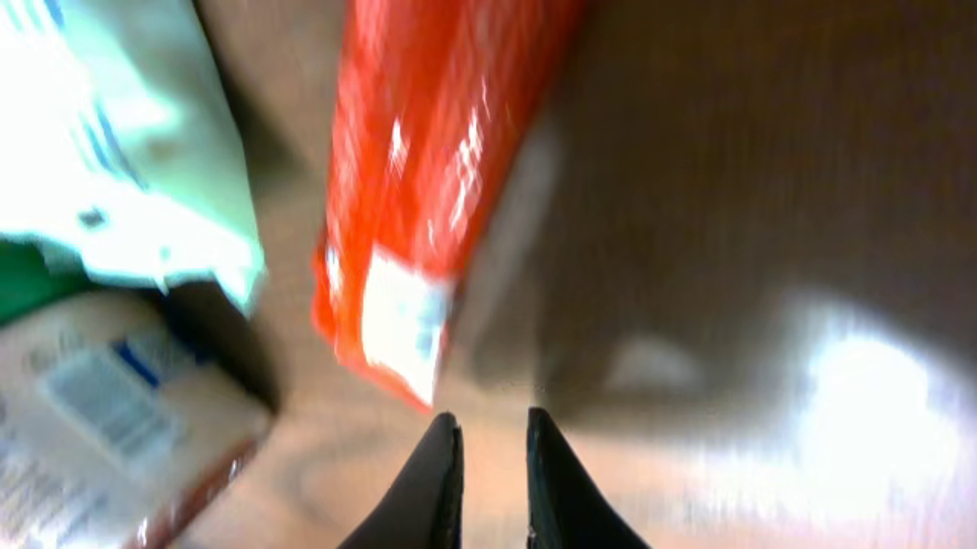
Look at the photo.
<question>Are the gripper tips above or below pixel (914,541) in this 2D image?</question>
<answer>Above.</answer>
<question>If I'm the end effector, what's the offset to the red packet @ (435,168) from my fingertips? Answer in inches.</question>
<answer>Left 0.2 inches, up 2.2 inches and back 0.2 inches.</answer>
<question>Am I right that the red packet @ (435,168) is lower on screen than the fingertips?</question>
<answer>No.</answer>
